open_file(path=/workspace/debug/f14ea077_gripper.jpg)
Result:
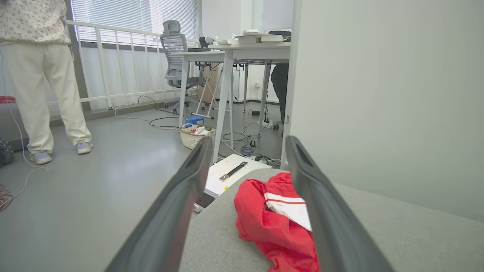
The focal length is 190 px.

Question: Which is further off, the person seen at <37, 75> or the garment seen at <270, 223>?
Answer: the person

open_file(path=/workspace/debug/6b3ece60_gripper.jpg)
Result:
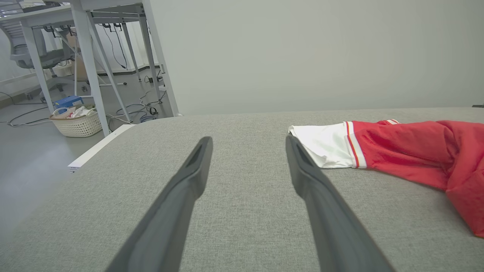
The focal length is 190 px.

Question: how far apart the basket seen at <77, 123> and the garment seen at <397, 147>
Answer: roughly 152 cm

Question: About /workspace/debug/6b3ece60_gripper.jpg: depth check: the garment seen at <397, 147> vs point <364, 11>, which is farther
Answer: point <364, 11>

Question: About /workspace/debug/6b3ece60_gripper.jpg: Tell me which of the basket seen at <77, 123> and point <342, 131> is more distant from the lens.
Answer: the basket seen at <77, 123>

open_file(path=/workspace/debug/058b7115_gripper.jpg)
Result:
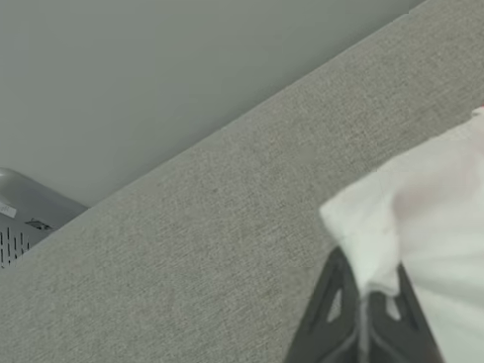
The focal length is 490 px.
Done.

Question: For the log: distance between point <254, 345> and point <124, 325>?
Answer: roughly 7 cm

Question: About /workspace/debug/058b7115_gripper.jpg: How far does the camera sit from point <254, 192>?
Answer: roughly 23 cm

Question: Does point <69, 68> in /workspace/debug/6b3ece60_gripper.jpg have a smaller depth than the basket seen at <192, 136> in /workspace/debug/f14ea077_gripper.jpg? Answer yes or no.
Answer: no

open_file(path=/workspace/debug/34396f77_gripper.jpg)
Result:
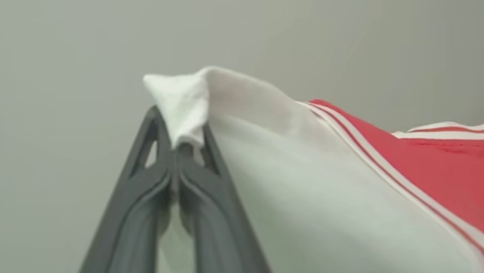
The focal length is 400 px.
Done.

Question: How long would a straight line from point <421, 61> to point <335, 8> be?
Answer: roughly 14 cm

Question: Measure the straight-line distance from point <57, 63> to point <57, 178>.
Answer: roughly 14 cm

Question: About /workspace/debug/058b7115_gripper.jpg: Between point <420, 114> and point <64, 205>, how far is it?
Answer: roughly 49 cm

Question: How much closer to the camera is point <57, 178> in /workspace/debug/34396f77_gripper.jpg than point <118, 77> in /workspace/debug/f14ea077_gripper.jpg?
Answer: 197 cm

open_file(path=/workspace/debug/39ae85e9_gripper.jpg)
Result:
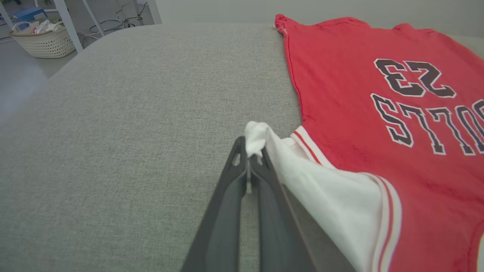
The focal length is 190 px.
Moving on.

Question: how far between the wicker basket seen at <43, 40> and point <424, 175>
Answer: roughly 151 cm

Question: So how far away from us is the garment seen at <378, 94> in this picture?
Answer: roughly 22 cm

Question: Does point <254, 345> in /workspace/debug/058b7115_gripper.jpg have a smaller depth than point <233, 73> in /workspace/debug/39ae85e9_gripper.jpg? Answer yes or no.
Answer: yes

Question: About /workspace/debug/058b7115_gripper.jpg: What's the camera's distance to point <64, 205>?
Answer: roughly 61 cm

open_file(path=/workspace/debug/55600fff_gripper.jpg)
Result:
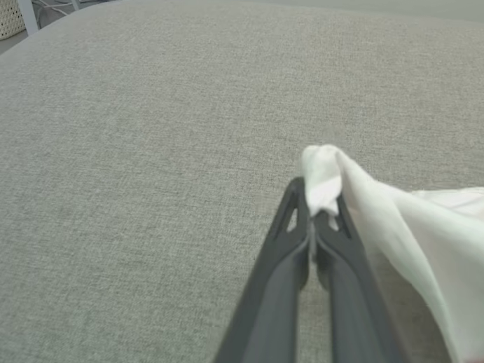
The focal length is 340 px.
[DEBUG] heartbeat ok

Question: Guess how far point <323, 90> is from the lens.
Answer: roughly 25 cm

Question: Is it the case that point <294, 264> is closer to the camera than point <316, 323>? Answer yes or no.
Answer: yes

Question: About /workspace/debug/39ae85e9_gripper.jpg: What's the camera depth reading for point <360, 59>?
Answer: roughly 26 cm

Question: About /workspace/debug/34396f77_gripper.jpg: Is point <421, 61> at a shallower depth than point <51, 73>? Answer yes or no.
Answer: no

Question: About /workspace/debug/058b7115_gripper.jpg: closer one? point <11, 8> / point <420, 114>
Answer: point <420, 114>

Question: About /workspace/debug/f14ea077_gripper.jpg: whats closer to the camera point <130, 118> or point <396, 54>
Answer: point <396, 54>

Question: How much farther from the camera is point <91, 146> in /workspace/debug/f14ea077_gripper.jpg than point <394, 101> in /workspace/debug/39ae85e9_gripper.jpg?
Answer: 126 cm

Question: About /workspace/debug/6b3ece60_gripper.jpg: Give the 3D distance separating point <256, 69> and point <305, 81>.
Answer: roughly 18 cm

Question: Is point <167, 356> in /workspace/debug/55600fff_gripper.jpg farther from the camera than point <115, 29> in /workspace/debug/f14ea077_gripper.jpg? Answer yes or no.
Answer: no

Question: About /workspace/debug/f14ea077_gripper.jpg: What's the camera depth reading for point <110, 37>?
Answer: roughly 220 cm

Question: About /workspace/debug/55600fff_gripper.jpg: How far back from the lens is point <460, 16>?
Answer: roughly 53 cm

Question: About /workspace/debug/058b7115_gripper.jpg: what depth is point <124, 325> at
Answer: roughly 23 cm

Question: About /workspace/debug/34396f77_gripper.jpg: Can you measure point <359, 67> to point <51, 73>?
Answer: roughly 39 cm

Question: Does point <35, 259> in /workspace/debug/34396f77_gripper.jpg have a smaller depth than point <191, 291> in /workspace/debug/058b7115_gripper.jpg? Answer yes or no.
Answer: no

